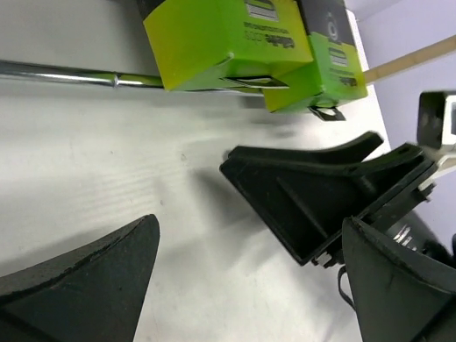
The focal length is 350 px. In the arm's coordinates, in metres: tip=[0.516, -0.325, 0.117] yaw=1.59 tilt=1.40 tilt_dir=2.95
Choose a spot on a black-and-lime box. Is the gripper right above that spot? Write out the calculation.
Black-and-lime box: at (224, 27)
Where the gripper would land: (136, 250)
Error right in the image ≈ -0.020 m, ignoring height (the point only appears right of the landing spot because of the viewpoint)
Error up in the image ≈ 0.100 m
Image right, in the arm's axes = (cos(yaw), sin(yaw)) = (cos(1.59), sin(1.59)) = (-0.019, 1.000)
Image up, in the arm's axes = (-sin(yaw), cos(yaw)) = (-1.000, -0.019)
Move = error right × image right + error up × image up = -0.020 × (-0.019, 1.000) + 0.100 × (-1.000, -0.019) = (-0.100, -0.022) m
New position = tip + move = (0.516, -0.325) + (-0.100, -0.022) = (0.416, -0.347) m
Length of the move = √((-0.100)² + (-0.022)²) = 0.102 m
Lined up (within 0.02 m)? 0.102 ≥ 0.02, so no
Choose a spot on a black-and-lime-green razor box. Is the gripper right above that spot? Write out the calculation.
Black-and-lime-green razor box: at (328, 82)
Where the gripper would land: (136, 250)
Error right in the image ≈ 0.090 m
Error up in the image ≈ 0.135 m
Image right, in the arm's axes = (cos(yaw), sin(yaw)) = (cos(1.59), sin(1.59)) = (-0.019, 1.000)
Image up, in the arm's axes = (-sin(yaw), cos(yaw)) = (-1.000, -0.019)
Move = error right × image right + error up × image up = 0.090 × (-0.019, 1.000) + 0.135 × (-1.000, -0.019) = (-0.137, 0.087) m
New position = tip + move = (0.516, -0.325) + (-0.137, 0.087) = (0.379, -0.238) m
Length of the move = √((-0.137)² + 0.087²) = 0.162 m
Lined up (within 0.02 m)? 0.162 ≥ 0.02, so no
